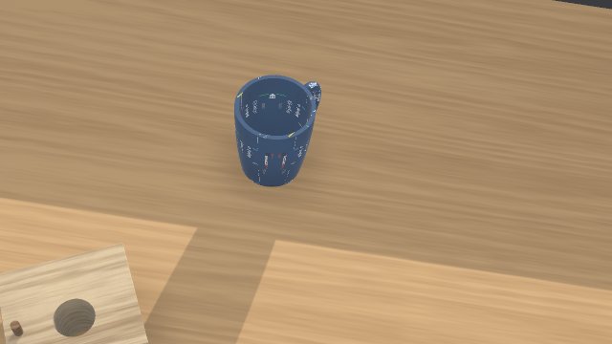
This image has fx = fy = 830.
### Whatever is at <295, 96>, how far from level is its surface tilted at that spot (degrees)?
88

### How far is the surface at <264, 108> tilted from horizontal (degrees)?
86

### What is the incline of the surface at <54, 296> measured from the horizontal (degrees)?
0

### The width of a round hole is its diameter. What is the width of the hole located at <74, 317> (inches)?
1.2

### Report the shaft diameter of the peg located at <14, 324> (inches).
0.3

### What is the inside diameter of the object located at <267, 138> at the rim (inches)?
2.5

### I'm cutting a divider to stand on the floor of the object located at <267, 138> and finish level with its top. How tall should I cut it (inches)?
3.3

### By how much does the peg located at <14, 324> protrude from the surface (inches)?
0.5

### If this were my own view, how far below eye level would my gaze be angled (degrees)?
56

